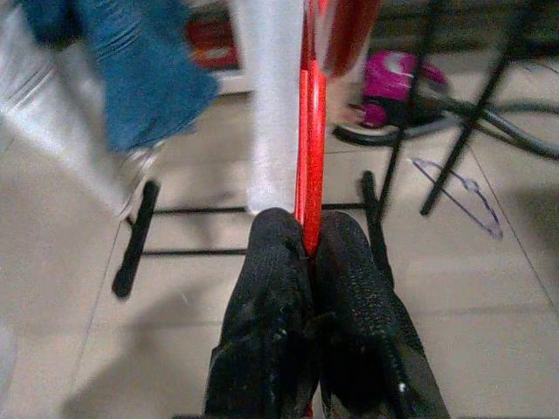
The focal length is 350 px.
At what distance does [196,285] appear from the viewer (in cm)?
86.4

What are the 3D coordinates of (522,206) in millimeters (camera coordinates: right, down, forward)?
(651, 1, 945)

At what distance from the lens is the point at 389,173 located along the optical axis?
2.612 ft

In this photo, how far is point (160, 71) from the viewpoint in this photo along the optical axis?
0.43 m

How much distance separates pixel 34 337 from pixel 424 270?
0.94 m

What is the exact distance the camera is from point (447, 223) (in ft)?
3.08

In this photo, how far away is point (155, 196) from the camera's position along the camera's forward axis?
104.7cm

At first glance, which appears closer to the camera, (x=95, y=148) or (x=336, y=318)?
(x=336, y=318)

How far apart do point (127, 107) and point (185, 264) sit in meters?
0.55

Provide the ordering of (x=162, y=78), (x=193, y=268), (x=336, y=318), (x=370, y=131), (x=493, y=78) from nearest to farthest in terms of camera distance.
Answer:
1. (x=336, y=318)
2. (x=162, y=78)
3. (x=493, y=78)
4. (x=193, y=268)
5. (x=370, y=131)

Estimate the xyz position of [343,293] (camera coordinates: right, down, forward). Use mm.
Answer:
(12, 16, 64)

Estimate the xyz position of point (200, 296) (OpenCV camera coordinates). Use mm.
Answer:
(-185, 215, 848)

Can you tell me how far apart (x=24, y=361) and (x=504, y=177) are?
4.285 feet

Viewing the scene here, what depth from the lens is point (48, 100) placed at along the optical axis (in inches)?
18.84

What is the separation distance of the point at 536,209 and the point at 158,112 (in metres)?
0.97

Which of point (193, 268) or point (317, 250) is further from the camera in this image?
point (193, 268)

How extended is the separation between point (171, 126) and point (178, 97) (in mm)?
38

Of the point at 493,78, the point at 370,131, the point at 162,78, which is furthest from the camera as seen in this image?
the point at 370,131

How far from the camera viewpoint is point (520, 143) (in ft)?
3.56

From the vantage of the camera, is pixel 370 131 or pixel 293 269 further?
pixel 370 131

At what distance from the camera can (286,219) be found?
0.09 m

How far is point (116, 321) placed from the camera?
837 mm

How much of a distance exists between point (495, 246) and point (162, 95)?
85.0 cm
